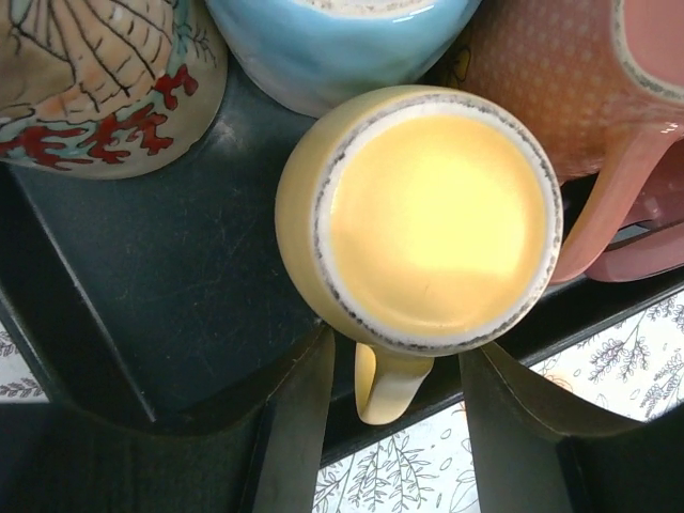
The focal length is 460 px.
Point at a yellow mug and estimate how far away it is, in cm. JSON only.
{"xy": [436, 219], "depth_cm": 9.7}
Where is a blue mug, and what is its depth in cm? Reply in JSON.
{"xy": [336, 44], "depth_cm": 10.7}
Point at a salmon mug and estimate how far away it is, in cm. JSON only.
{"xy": [550, 96], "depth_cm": 12.2}
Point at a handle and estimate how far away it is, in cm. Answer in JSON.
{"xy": [386, 390], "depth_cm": 13.6}
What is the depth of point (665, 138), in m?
0.115
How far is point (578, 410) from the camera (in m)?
0.070
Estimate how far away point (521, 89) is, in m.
0.129
